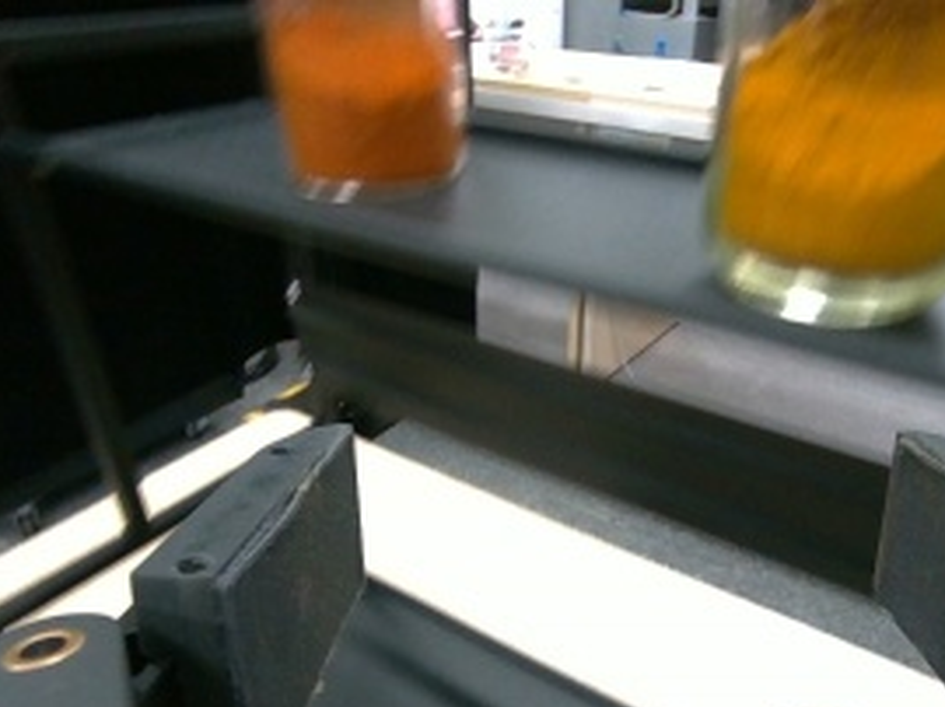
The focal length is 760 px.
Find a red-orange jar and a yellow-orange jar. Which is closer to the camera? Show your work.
Red-orange jar: pixel (369, 89), depth: about 24.5 cm
Yellow-orange jar: pixel (859, 159), depth: about 16.8 cm
Comparison: 16.8 < 24.5
Closer: yellow-orange jar
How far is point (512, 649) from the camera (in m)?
0.472
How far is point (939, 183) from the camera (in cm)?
16.9
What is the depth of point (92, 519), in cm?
57.2
